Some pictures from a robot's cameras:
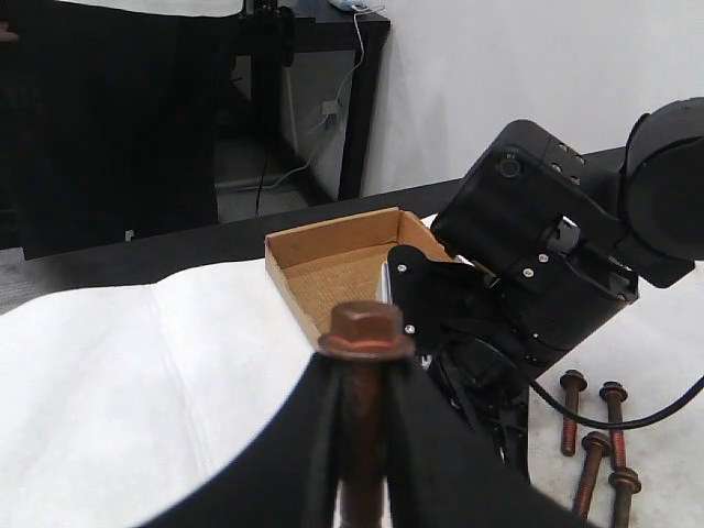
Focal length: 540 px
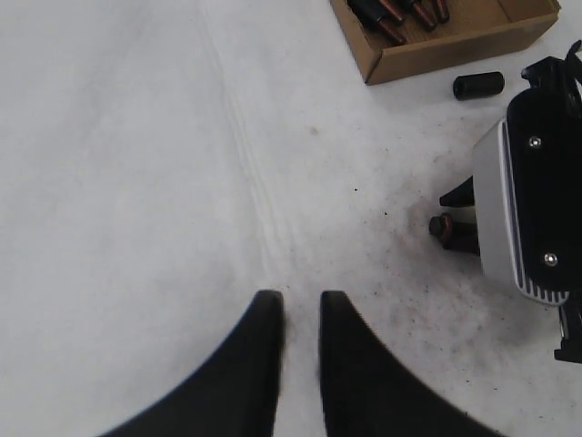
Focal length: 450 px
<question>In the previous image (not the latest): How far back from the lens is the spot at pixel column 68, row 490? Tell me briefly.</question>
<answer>It's about 337 millimeters away.</answer>
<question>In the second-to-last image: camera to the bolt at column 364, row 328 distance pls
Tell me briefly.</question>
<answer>Looks like 106 millimeters.</answer>
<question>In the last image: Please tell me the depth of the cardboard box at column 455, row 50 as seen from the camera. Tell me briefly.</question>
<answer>The depth is 346 millimeters.</answer>
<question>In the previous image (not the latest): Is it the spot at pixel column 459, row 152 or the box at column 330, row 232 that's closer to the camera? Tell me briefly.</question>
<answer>I'd say the box at column 330, row 232.</answer>
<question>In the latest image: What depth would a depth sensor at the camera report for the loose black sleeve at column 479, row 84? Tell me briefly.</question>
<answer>Around 347 millimeters.</answer>
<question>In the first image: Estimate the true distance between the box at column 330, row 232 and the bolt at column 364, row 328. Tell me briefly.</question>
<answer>Straight line: 440 millimeters.</answer>
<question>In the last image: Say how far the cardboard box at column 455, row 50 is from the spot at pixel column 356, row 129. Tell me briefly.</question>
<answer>It comes to 98 millimeters.</answer>
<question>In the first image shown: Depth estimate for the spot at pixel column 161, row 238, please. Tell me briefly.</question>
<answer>Roughly 561 millimeters.</answer>
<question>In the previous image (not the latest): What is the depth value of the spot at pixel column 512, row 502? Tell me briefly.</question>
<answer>Approximately 65 millimeters.</answer>
